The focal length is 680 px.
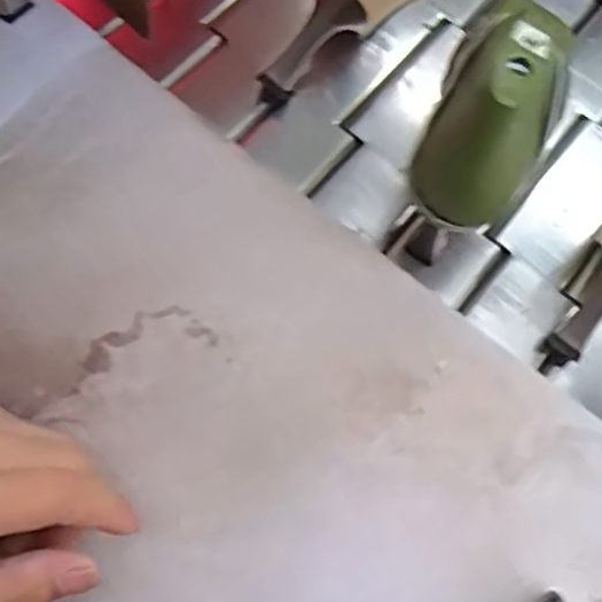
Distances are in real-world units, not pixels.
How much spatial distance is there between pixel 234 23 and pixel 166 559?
0.361 m

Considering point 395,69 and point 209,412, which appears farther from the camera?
point 395,69

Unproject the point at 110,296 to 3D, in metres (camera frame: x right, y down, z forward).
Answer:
(-0.103, -0.005, 0.388)

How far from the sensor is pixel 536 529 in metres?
0.353

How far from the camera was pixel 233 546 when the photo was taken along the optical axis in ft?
1.182

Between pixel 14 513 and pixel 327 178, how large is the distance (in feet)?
0.905

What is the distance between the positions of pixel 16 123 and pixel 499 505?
0.348 meters

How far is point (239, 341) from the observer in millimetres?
379

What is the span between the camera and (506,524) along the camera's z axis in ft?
1.163

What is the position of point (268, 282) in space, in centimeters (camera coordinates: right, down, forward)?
(-1.6, -1.3, 39.1)

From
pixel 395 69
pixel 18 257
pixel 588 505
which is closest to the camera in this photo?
pixel 588 505

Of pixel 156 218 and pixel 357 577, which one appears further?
pixel 156 218

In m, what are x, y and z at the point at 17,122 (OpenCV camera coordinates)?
(-0.165, -0.108, 0.409)

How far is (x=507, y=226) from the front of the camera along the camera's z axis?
0.452 meters

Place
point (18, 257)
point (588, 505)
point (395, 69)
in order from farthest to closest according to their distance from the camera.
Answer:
point (395, 69) > point (18, 257) > point (588, 505)

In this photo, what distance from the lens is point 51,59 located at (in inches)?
16.69

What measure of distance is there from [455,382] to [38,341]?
0.228 meters

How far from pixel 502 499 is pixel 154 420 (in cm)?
18.7

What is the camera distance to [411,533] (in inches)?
14.03

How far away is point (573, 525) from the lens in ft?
1.155

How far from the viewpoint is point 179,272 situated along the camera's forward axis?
0.392 m

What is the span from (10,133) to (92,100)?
0.164ft

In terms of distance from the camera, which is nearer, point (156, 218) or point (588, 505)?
point (588, 505)
